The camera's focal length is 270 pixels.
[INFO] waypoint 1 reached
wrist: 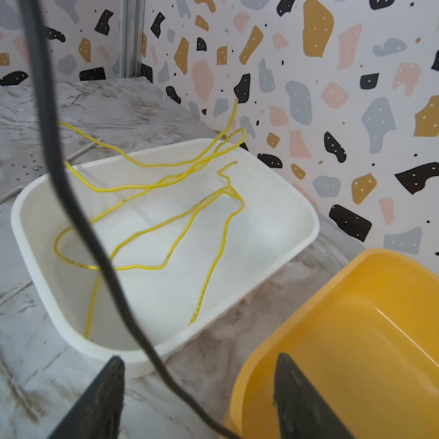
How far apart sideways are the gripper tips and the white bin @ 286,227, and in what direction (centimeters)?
Close to 9.7 centimeters right.
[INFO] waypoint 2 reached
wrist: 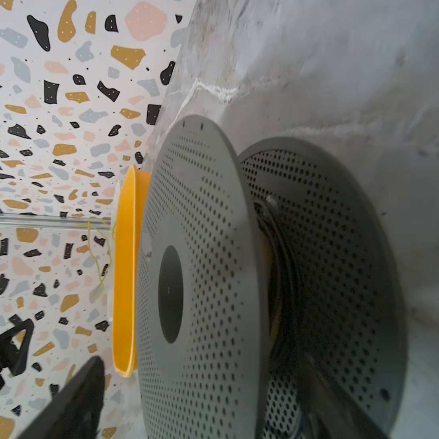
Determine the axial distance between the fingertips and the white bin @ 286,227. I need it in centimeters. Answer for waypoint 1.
19.0 centimeters.
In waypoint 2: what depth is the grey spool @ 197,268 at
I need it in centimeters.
It's 12.3 centimeters away.
